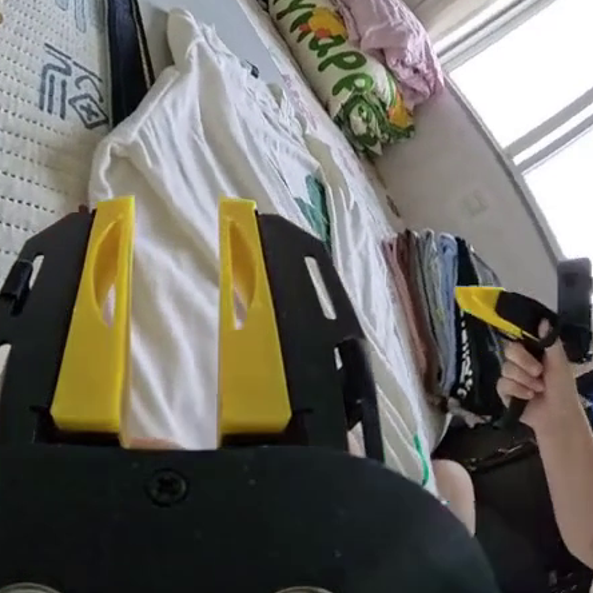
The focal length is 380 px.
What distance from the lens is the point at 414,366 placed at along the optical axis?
3.503 ft

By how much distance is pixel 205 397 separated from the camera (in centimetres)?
28.4

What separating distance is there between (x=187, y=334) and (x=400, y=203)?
2.361m

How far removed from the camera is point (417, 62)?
1881 millimetres

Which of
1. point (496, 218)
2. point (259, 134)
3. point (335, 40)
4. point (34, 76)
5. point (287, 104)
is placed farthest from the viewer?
point (496, 218)

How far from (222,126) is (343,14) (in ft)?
6.614

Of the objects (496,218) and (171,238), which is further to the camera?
(496,218)

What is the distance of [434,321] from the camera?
3.994 ft

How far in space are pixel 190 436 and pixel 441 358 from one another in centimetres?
104.1

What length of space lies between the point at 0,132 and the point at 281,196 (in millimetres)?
410

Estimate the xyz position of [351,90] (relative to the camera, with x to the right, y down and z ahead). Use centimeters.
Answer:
(34.1, -102.8, 177.9)

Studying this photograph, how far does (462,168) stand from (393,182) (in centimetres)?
46.8

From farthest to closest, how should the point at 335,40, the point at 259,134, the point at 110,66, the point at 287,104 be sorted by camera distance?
the point at 335,40
the point at 287,104
the point at 259,134
the point at 110,66

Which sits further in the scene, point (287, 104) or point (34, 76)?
point (287, 104)

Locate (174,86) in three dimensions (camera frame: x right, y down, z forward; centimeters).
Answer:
(-12.5, -22.7, 34.8)

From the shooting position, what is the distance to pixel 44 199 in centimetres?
21.9

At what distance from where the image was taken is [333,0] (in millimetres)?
1887

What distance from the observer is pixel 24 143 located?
0.692 ft

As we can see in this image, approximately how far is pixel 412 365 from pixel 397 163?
1778mm

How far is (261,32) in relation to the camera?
135.8 centimetres

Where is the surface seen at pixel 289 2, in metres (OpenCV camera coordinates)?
(0.073, -1.774, 1.873)

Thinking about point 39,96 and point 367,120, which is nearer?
point 39,96

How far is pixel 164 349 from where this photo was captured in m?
0.264
